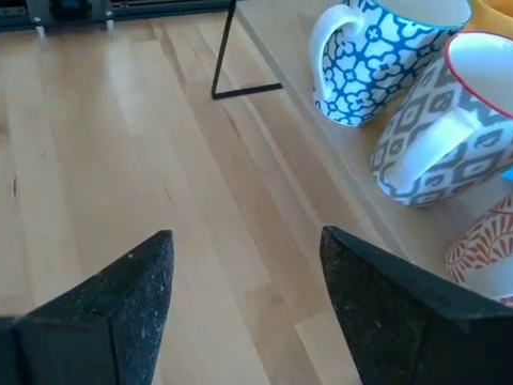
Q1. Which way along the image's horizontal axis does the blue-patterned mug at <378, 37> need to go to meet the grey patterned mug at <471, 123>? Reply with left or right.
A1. right

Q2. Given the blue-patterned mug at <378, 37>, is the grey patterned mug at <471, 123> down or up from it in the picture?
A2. down

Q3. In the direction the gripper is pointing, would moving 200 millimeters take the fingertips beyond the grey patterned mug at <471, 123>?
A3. yes

